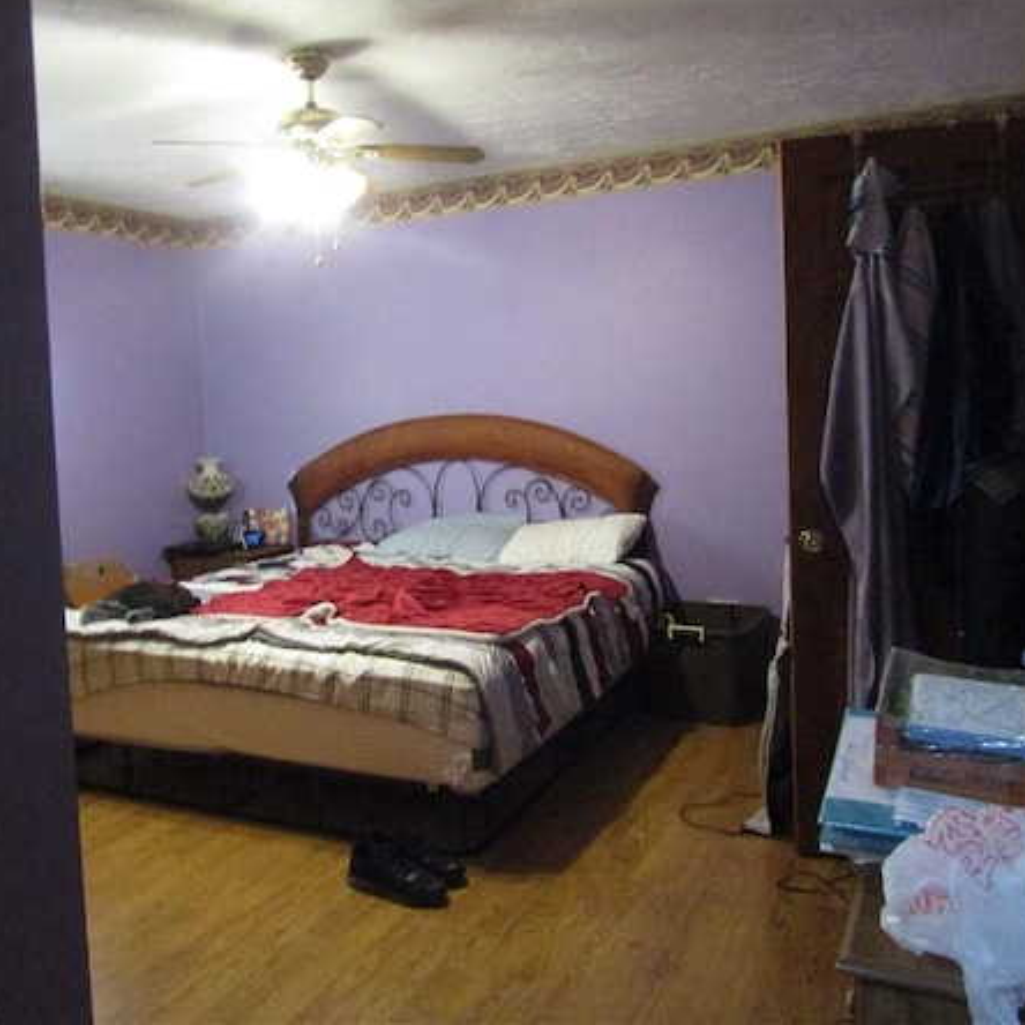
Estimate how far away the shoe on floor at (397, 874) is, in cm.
271.7
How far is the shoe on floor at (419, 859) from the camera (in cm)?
280.7
